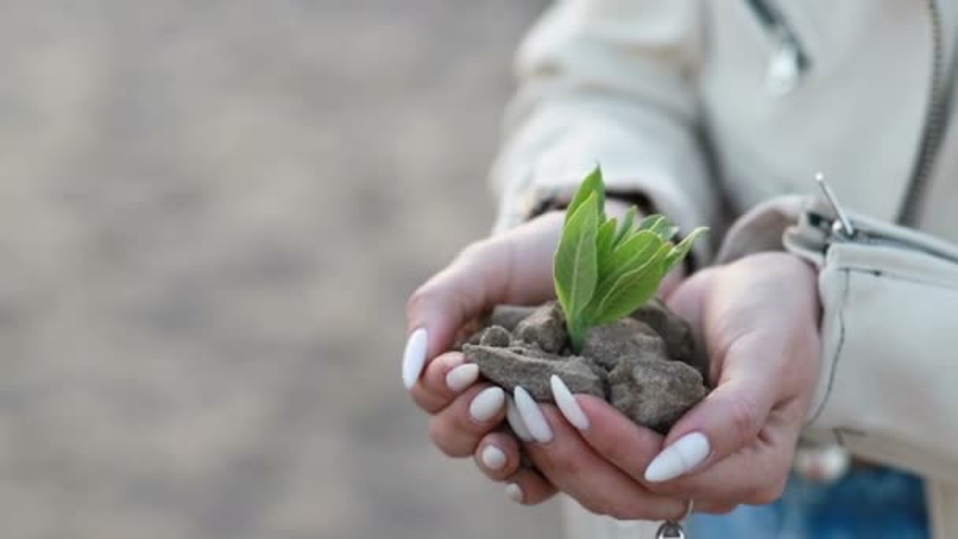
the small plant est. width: 0.05 meters
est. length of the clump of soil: 0.08 meters
